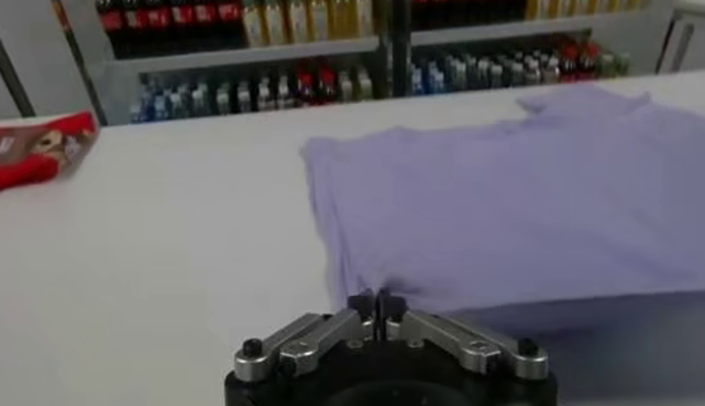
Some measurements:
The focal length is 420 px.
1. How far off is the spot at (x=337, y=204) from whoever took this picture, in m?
0.455 metres
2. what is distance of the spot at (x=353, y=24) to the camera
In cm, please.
136.9 centimetres
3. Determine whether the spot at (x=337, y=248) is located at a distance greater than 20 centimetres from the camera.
yes
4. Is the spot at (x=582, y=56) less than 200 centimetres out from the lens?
yes
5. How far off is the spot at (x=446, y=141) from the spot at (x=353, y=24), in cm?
96.3 centimetres
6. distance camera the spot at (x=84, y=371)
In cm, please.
30.3 centimetres
